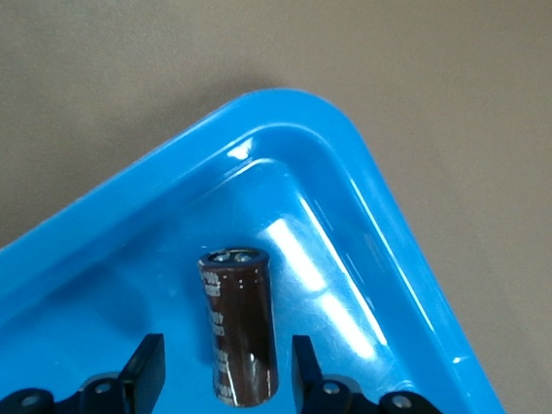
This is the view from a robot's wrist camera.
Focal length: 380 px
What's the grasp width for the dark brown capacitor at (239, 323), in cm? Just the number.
2.4

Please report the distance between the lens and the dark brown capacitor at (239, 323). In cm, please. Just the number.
14.7

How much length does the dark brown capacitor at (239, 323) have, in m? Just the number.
0.066

